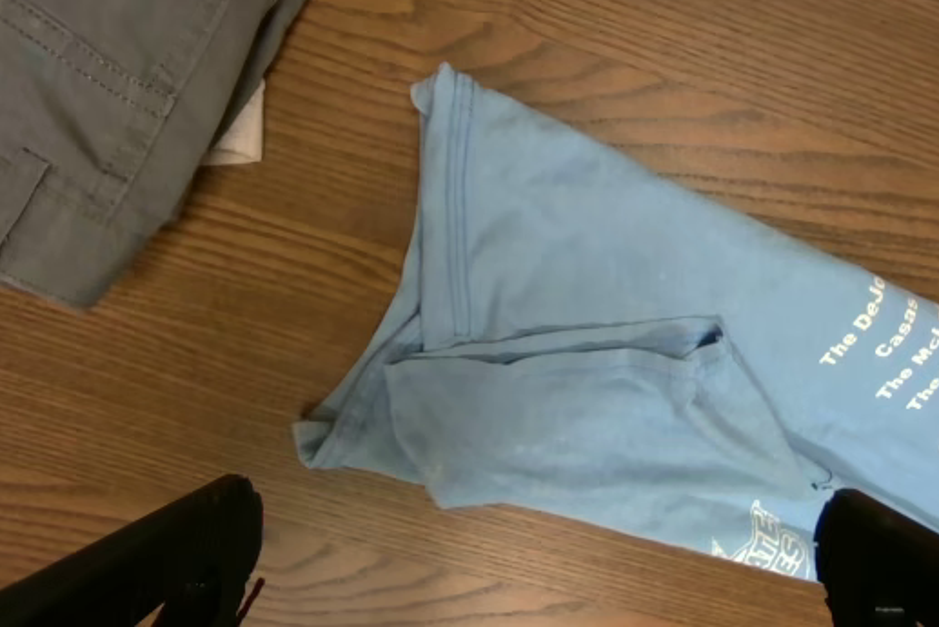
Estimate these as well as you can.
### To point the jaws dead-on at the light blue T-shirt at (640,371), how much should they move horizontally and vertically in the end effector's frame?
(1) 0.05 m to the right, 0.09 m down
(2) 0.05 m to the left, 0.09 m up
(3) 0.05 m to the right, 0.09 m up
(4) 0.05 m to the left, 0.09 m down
(1) 0.05 m to the right, 0.09 m down

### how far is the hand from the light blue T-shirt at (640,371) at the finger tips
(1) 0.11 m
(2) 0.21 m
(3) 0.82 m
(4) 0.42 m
(2) 0.21 m

